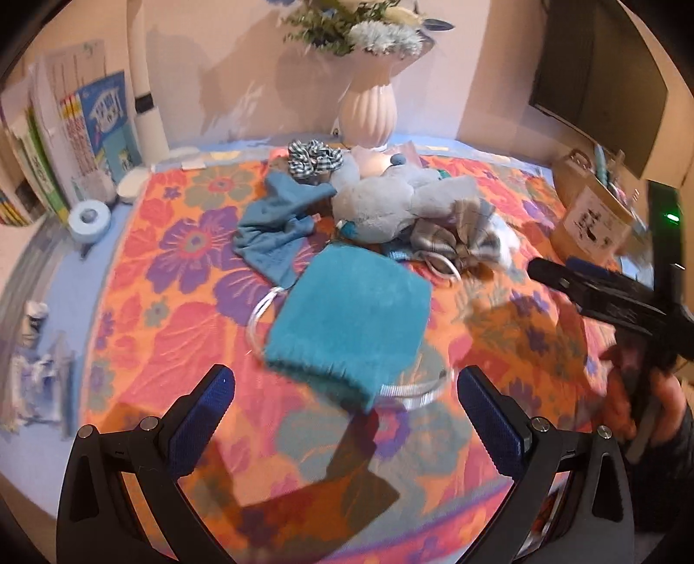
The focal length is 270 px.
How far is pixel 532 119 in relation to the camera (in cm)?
44.8

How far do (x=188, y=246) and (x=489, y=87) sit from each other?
63.5 centimetres

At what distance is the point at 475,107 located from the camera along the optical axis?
1.410 feet

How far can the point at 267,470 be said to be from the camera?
0.12 m

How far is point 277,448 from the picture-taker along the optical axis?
0.13 m

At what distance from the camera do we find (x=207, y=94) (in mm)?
320

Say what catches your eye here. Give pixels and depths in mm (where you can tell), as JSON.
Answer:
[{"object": "plaid bow", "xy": [460, 236], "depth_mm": 201}, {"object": "tape roll", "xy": [89, 219]}, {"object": "flowered cloth", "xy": [182, 348], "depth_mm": 164}, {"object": "grey plush toy", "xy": [391, 204], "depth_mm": 192}, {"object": "lamp post", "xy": [144, 100]}, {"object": "checked scrunchie", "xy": [315, 158], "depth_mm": 257}]

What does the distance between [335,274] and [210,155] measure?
319 mm

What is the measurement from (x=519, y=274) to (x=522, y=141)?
54.4 centimetres

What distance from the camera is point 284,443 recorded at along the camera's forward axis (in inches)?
5.35

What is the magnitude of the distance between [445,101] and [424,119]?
64mm

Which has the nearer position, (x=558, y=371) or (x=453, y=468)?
(x=453, y=468)

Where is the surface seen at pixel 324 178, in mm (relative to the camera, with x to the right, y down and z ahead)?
(-21, -115, 259)

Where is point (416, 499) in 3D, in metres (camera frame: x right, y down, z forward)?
(0.043, 0.125, 0.119)

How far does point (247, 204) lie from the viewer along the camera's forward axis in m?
0.27

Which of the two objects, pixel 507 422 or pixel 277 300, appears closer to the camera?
pixel 507 422

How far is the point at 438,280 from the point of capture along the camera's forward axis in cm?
22.4

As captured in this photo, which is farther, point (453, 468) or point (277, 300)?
point (277, 300)
